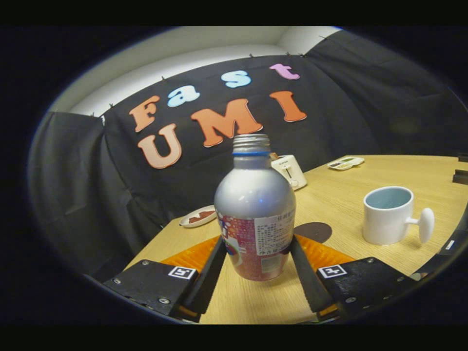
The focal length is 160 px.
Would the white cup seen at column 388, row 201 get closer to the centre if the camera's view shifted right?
yes

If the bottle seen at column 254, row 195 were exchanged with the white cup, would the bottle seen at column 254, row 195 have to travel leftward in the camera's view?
no

